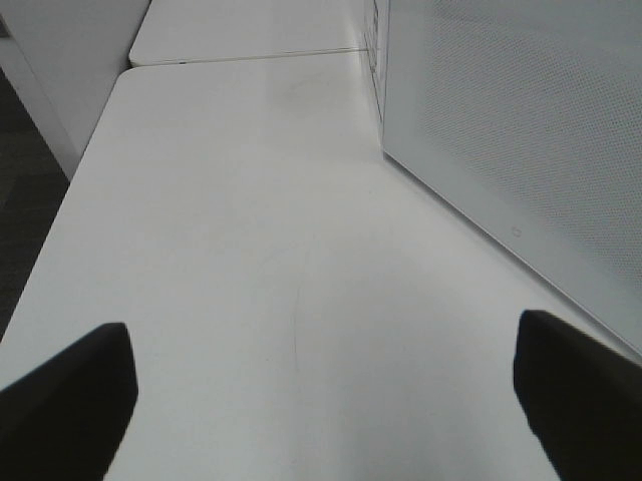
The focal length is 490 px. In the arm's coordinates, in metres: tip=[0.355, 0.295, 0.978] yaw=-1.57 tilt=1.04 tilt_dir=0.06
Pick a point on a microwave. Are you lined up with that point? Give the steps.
Microwave: at (509, 99)
Spot straight below the gripper: below the picture
Gap right in the picture ≈ 0.125 m
Gap up in the picture ≈ 0.232 m
Picture right, in the arm's axes = (cos(yaw), sin(yaw)) = (cos(-1.57), sin(-1.57)) = (0.001, -1.000)
Picture up, in the arm's axes = (-sin(yaw), cos(yaw)) = (1.000, 0.001)
Move = gap right · picture right + gap up · picture up = 0.125 · (0.001, -1.000) + 0.232 · (1.000, 0.001) = (0.232, -0.125) m
Target = tip + move = (0.355, 0.295) + (0.232, -0.125) = (0.587, 0.170) m
Length of the move = √(0.232² + (-0.125)²) = 0.264 m
Lined up (within 0.02 m)? 0.264 ≥ 0.02, so no
